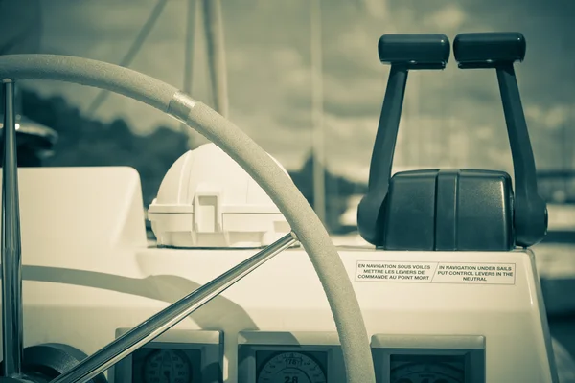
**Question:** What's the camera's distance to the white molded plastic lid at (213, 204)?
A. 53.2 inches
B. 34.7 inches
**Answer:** B

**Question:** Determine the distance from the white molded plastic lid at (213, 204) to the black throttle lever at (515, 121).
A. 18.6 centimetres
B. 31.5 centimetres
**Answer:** B

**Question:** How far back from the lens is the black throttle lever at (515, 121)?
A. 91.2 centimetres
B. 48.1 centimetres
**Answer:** A

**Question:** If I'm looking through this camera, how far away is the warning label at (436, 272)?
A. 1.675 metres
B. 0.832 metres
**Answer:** B

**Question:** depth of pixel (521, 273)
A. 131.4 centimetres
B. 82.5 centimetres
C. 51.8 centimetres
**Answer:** B

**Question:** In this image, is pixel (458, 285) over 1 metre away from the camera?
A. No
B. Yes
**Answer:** A

